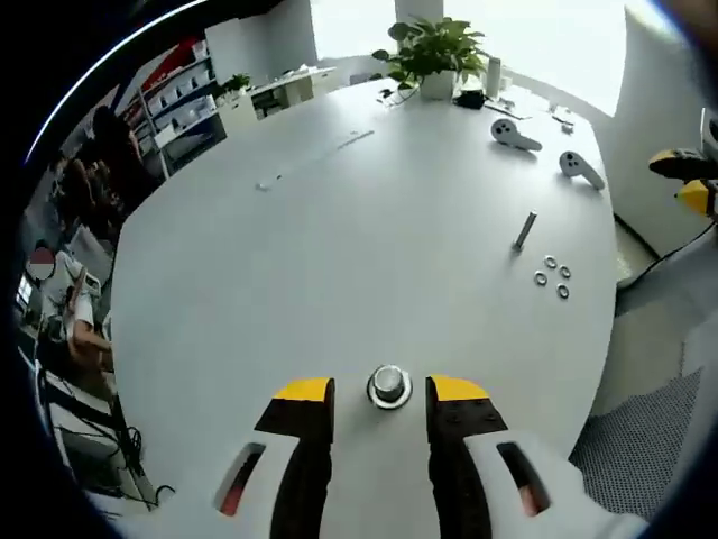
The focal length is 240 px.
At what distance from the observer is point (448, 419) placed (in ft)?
0.230

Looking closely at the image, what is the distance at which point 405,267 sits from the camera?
262 mm

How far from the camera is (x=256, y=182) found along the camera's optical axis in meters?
0.410

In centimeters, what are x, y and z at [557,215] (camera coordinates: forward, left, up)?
(30.2, -29.6, 9.6)

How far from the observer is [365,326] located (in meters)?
0.225

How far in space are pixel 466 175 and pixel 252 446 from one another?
0.427 meters

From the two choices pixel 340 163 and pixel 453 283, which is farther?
pixel 340 163

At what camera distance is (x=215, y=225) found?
1.133 feet

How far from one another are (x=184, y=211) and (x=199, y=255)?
213 millimetres

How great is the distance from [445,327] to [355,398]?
0.352 feet

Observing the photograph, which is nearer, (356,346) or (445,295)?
(356,346)

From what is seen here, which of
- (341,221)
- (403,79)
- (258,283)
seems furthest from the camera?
(403,79)

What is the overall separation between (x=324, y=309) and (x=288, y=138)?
53.0 centimetres

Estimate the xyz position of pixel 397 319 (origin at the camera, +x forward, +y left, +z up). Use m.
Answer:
(0.227, -0.019, -0.045)

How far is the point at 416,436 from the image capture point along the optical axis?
0.532ft

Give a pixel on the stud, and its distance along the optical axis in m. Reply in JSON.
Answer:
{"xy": [524, 231], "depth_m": 0.241}

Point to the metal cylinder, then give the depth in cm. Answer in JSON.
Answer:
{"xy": [388, 385], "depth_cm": 13.1}

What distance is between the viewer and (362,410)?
17.9 centimetres

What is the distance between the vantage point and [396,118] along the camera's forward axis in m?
0.556
